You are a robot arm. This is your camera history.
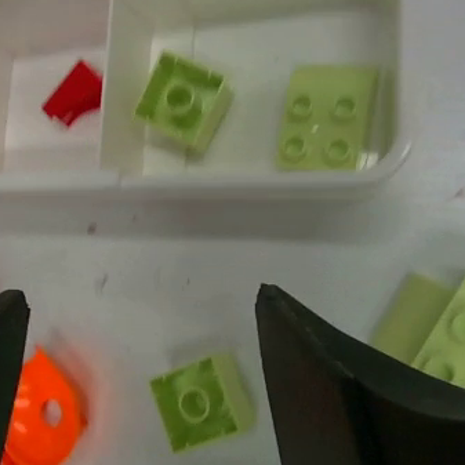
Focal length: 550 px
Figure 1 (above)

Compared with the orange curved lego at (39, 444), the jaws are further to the right in the image.
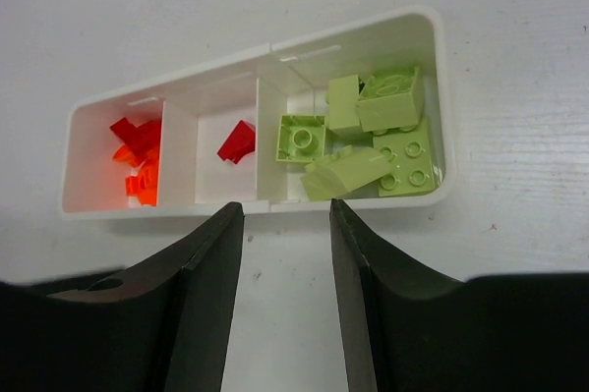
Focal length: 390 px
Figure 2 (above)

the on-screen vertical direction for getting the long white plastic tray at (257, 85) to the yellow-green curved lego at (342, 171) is down
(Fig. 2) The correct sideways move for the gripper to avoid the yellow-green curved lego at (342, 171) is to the left.
